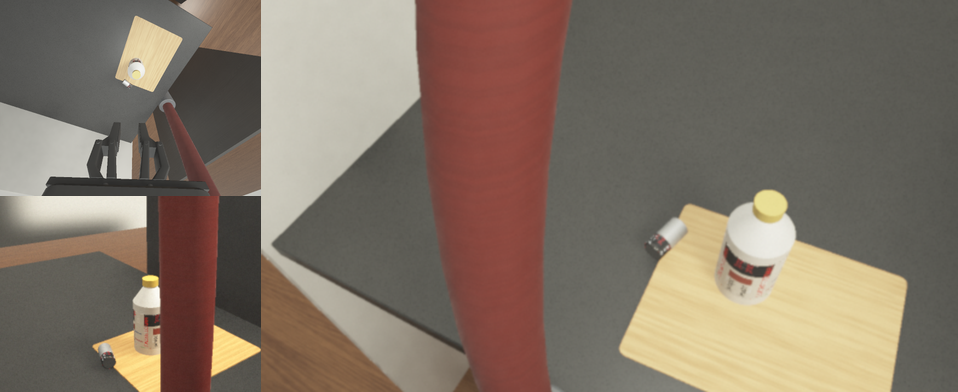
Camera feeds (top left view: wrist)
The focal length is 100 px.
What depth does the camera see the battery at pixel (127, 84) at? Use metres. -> 0.511 m
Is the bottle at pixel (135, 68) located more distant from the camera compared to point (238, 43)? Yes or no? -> no
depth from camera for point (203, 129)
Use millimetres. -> 602 mm
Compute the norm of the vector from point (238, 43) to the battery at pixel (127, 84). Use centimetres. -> 137.9 cm
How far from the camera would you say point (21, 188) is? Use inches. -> 15.9 in
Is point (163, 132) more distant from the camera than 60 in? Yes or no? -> no
